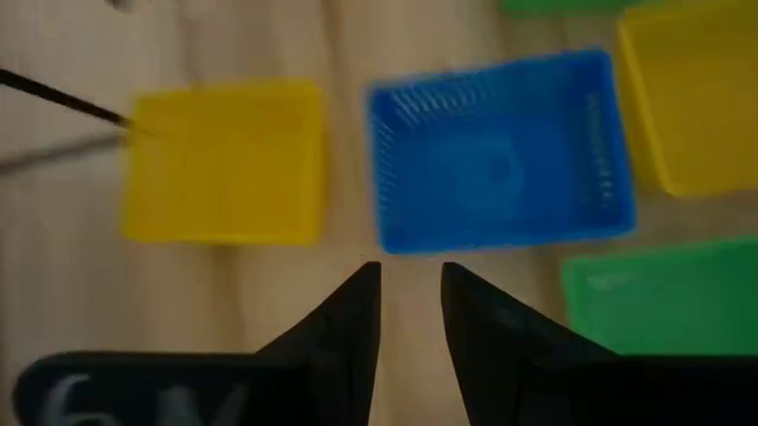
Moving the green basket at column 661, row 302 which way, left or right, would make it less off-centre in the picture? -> left
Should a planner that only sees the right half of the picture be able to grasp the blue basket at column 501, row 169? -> yes
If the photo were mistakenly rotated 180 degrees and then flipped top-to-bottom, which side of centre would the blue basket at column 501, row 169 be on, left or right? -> left
